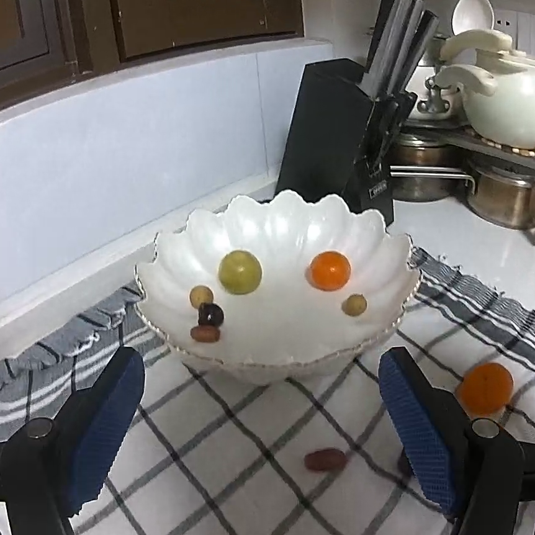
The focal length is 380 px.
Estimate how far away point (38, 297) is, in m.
0.391
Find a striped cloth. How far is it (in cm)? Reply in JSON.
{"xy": [211, 531], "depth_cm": 21.9}
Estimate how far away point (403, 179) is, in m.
0.565
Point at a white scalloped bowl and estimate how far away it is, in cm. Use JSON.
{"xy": [284, 329], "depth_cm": 37.9}
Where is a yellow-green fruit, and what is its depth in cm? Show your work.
Position in the image: (239, 274)
Endpoints: (240, 250), (240, 294)
Size in the image = 294 - 250 = 44 px
Actual size: about 4.8 cm
Depth = focal length * actual size / size in the image = 380 * 4.8 / 44 = 41.5 cm
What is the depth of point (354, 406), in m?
0.301
